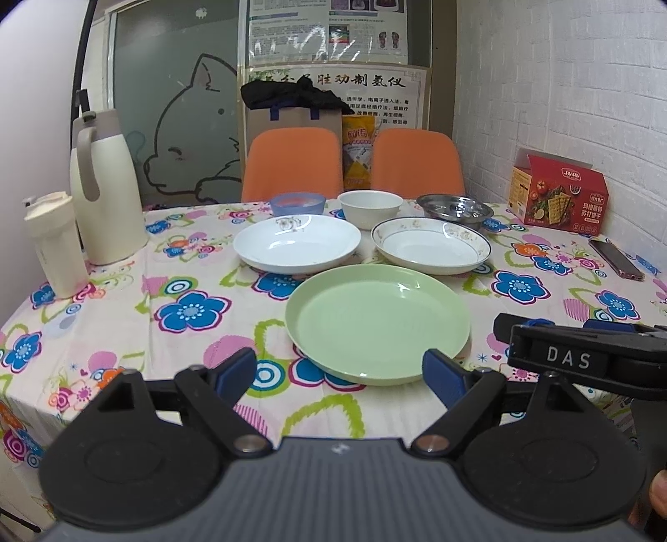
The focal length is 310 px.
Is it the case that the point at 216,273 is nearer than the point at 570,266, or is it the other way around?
the point at 216,273

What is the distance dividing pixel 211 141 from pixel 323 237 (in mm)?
1341

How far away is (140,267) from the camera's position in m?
0.40

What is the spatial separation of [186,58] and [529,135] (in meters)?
1.63

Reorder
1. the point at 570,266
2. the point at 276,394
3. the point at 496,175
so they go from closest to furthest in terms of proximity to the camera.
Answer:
the point at 276,394 → the point at 570,266 → the point at 496,175

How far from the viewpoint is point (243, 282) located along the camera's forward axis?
37.2 centimetres

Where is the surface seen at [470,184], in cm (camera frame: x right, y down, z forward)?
(57.6, -42.8, 130.1)

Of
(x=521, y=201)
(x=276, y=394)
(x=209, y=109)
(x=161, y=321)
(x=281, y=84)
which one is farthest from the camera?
(x=209, y=109)

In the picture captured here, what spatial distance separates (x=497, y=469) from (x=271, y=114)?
1.41 meters

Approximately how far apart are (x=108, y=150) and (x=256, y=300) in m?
0.35

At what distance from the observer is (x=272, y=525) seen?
3.7 cm

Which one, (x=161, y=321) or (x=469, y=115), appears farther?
(x=469, y=115)

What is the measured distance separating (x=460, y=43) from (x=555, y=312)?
149.1 centimetres

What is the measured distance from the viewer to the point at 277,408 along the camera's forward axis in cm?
21.6

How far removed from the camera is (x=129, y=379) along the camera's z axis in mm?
76

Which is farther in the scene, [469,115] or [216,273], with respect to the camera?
[469,115]

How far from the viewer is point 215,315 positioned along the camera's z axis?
314 millimetres

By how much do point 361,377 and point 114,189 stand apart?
17.99 inches

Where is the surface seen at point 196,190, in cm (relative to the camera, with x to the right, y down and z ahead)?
(-83.0, -48.5, 155.4)

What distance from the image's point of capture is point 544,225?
580 millimetres

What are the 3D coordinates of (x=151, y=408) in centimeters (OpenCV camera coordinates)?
(-5.2, 3.5, 6.6)

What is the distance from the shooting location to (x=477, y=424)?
0.07m

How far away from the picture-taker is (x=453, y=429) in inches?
2.52
